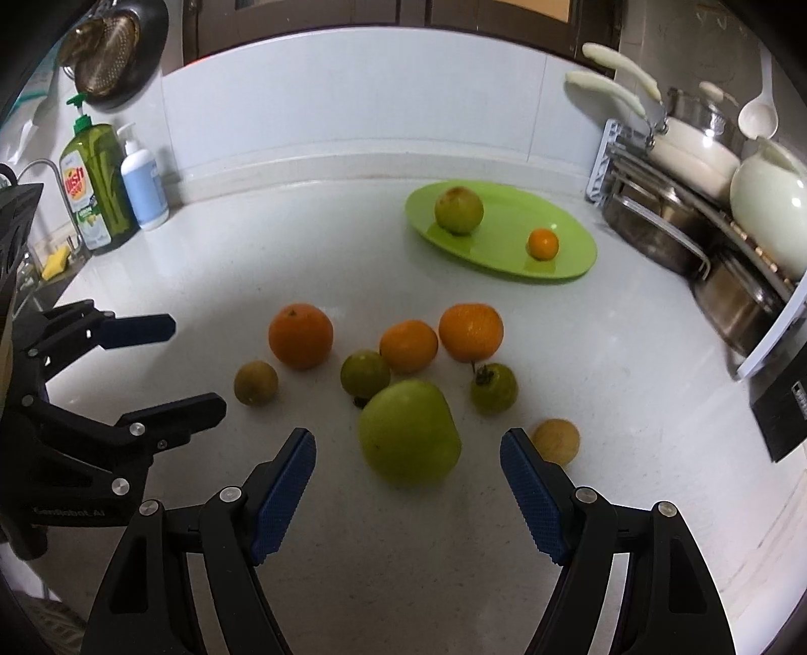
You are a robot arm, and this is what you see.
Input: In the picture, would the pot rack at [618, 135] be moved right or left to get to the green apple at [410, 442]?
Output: Left
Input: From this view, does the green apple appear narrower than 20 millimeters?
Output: No
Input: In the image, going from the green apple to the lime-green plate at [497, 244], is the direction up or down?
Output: Up
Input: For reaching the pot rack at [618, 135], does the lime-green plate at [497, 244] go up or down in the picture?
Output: Up
